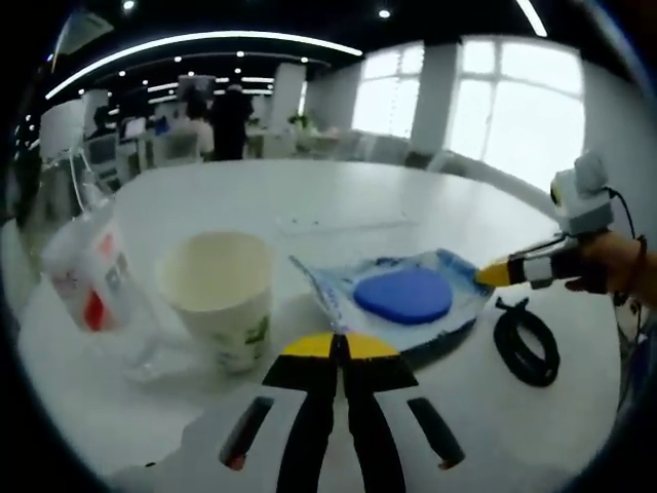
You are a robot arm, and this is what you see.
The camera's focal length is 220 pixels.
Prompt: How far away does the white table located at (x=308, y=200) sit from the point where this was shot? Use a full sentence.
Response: Along the camera's viewing axis, the white table located at (x=308, y=200) is 42.5 centimeters out.

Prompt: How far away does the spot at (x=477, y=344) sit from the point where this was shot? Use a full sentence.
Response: Along the camera's viewing axis, the spot at (x=477, y=344) is 16.2 centimeters out.

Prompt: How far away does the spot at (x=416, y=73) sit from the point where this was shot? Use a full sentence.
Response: Along the camera's viewing axis, the spot at (x=416, y=73) is 246.3 centimeters out.

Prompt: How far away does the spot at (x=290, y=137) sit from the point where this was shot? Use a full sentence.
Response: Along the camera's viewing axis, the spot at (x=290, y=137) is 273.3 centimeters out.

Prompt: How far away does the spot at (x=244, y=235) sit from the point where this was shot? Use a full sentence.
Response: Along the camera's viewing axis, the spot at (x=244, y=235) is 13.0 centimeters out.

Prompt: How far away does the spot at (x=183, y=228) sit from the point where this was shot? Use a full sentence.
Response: Along the camera's viewing axis, the spot at (x=183, y=228) is 27.0 centimeters out.

